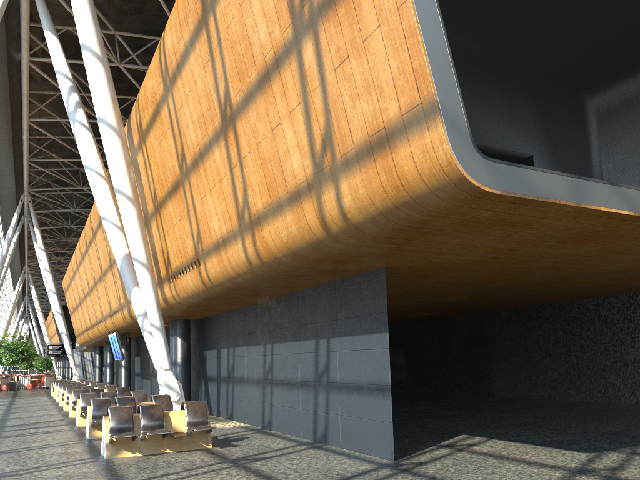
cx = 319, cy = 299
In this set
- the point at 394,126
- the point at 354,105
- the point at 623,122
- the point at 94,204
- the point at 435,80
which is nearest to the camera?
the point at 435,80

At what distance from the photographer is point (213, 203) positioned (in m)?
9.94

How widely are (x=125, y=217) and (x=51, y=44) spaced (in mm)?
7625

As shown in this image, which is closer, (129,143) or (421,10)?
(421,10)

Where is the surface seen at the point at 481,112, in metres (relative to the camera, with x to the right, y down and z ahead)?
(3.91, -4.53, 13.34)

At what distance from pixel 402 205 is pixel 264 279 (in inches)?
179

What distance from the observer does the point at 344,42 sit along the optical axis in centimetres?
566

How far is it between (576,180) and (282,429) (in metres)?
8.46

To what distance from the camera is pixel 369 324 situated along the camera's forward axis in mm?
9150

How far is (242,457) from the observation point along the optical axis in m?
9.30

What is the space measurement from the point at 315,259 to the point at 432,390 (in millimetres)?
17216

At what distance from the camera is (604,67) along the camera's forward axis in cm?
1400

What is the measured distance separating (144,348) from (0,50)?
1375 cm

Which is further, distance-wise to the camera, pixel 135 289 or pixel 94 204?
pixel 94 204

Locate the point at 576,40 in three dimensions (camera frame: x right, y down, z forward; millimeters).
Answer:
(5844, -5912, 12552)

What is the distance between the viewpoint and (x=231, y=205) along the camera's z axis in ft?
30.3

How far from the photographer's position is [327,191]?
658 centimetres

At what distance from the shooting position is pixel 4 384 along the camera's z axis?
1599 inches

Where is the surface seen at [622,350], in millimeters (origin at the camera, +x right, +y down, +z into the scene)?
(8949, 1514, 16318)

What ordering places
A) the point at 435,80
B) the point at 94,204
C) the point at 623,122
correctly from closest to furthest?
the point at 435,80, the point at 623,122, the point at 94,204

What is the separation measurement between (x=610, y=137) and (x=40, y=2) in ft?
58.0

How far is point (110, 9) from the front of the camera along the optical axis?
79.6 ft

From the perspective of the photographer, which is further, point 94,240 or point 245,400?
point 94,240
